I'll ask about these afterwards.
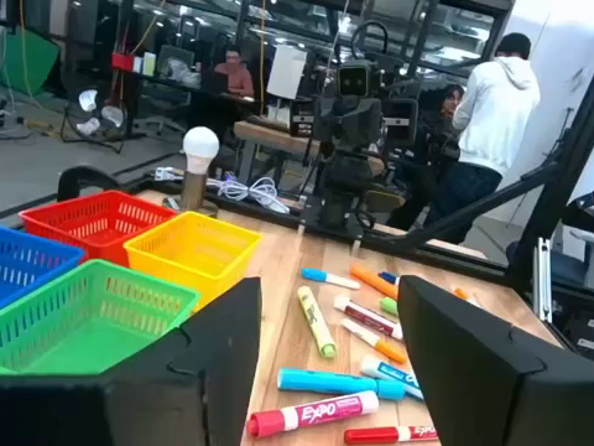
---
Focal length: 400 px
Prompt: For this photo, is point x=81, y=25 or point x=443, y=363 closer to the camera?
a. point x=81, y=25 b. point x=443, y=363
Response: b.

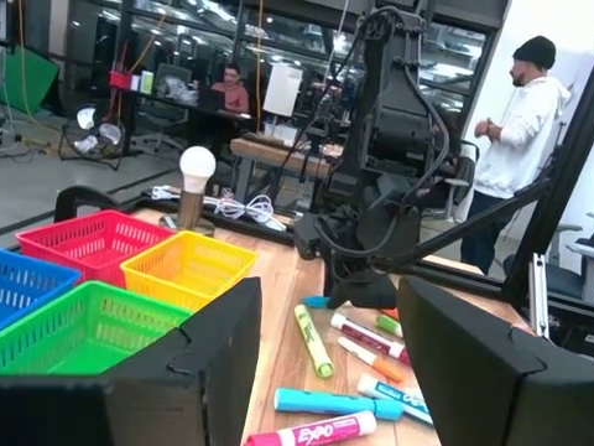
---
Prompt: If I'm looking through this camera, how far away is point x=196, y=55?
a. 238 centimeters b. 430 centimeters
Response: b.

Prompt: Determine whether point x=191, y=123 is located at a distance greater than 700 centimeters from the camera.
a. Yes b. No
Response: b.

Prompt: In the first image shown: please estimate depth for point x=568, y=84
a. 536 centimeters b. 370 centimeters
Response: b.

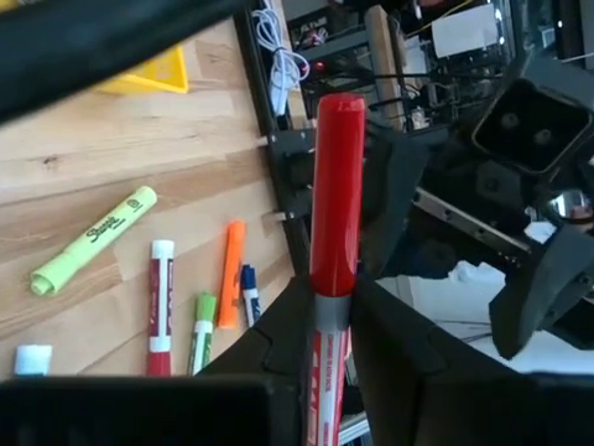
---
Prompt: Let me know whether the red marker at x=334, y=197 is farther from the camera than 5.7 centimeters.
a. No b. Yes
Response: b.

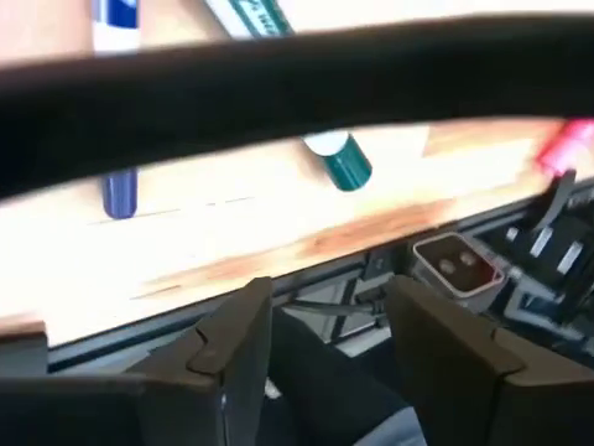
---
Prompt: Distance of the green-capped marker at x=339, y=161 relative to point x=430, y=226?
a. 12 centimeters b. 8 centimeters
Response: a.

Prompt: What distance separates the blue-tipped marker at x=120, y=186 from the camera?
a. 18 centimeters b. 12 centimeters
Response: b.

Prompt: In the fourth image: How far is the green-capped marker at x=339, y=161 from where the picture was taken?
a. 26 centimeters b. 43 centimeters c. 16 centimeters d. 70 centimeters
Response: c.

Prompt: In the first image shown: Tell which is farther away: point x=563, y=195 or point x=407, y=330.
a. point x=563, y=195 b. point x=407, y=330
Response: a.

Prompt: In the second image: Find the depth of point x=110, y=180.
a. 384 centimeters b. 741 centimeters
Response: a.

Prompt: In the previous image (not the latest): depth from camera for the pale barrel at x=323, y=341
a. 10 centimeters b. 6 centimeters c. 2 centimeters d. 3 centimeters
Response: a.

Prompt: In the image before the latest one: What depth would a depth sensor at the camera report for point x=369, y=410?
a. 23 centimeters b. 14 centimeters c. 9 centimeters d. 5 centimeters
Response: c.

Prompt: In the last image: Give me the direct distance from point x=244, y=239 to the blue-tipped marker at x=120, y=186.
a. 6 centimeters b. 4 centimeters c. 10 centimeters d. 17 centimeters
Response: a.

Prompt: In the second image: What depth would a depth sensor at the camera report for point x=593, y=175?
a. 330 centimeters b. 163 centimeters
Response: a.

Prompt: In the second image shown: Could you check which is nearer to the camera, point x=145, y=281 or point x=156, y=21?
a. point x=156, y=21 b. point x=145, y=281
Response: b.

